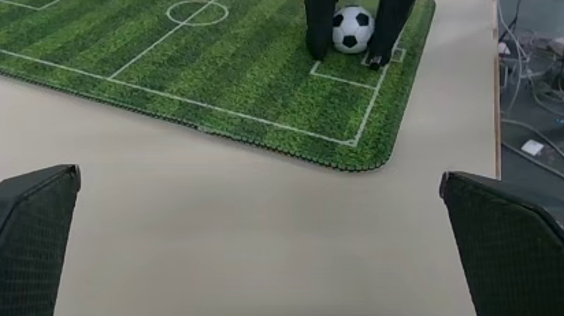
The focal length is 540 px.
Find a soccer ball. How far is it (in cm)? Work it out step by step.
Location: (352, 22)
Opposite edges: (353, 7), (353, 54)
Size in pixels = 54 − 7 = 47 px
Physical size ≈ 2.1 cm
Depth = focal length × physical size ÷ size in pixels = 540 × 2.1 ÷ 47 = 24.1 cm
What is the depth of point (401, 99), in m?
0.220
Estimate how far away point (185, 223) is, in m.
0.159
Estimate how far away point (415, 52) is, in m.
0.257
